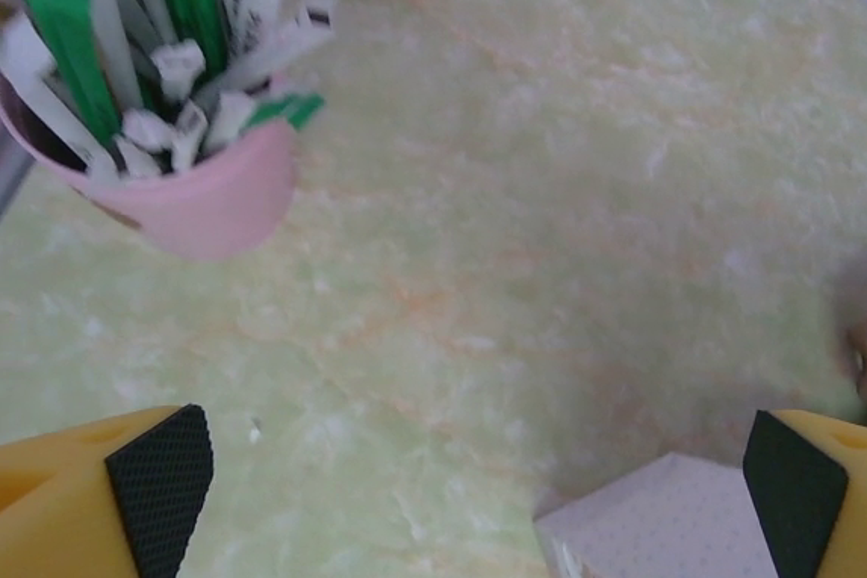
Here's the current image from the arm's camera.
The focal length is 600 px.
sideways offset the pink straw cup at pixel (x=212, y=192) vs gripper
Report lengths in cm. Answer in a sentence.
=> The side-to-side move that centers the gripper on the pink straw cup at pixel (x=212, y=192) is 11.5 centimetres to the left.
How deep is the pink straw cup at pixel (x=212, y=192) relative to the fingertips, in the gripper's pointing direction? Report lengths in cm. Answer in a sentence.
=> The axial distance from the jaws to the pink straw cup at pixel (x=212, y=192) is 15.6 centimetres.
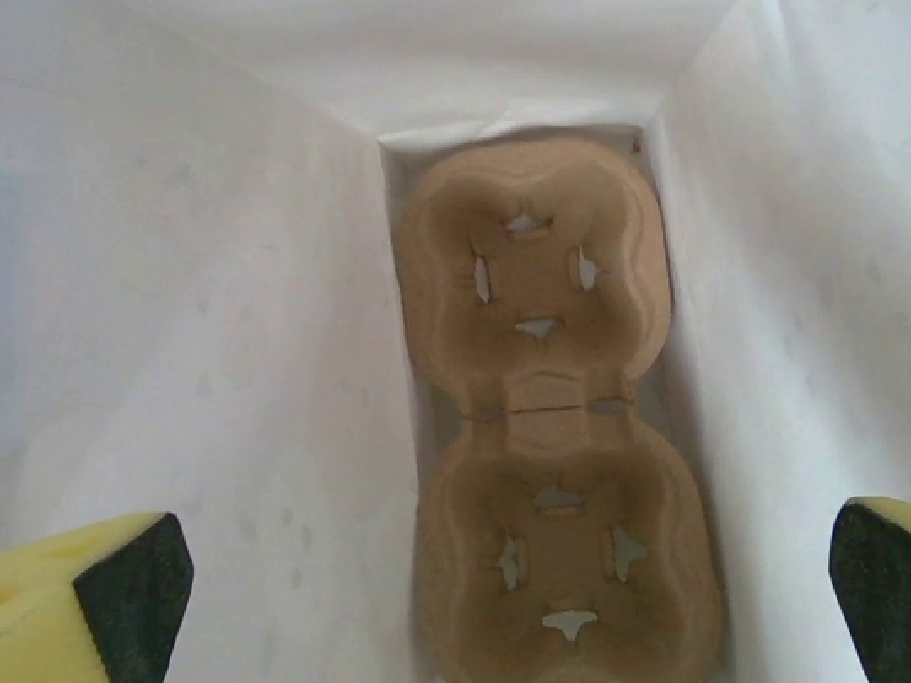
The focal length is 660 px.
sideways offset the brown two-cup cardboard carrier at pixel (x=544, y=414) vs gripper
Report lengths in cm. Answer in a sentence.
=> The side-to-side move that centers the gripper on the brown two-cup cardboard carrier at pixel (x=544, y=414) is 1.7 centimetres to the right.
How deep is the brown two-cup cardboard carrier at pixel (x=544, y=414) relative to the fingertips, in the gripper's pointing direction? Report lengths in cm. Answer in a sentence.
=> The axial distance from the jaws to the brown two-cup cardboard carrier at pixel (x=544, y=414) is 14.6 centimetres.
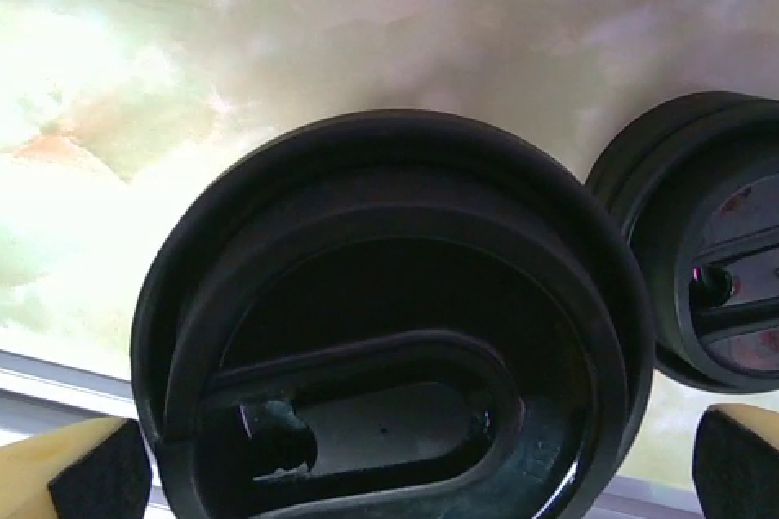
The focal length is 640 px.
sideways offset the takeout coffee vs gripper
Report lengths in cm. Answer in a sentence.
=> The side-to-side move that centers the gripper on the takeout coffee is 0.5 centimetres to the left.
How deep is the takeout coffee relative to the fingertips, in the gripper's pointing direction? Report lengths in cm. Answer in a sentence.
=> The axial distance from the jaws to the takeout coffee is 0.6 centimetres.
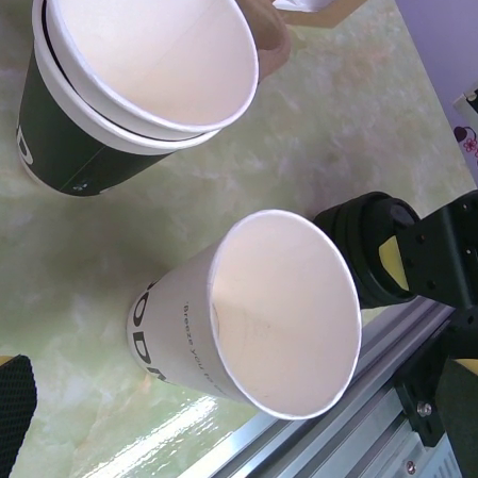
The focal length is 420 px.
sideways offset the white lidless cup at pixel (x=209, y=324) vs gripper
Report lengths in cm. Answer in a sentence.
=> The side-to-side move that centers the gripper on the white lidless cup at pixel (x=209, y=324) is 1.0 centimetres to the left.
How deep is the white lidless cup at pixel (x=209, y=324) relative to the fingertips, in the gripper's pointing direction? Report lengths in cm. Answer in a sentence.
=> The axial distance from the jaws to the white lidless cup at pixel (x=209, y=324) is 4.7 centimetres.
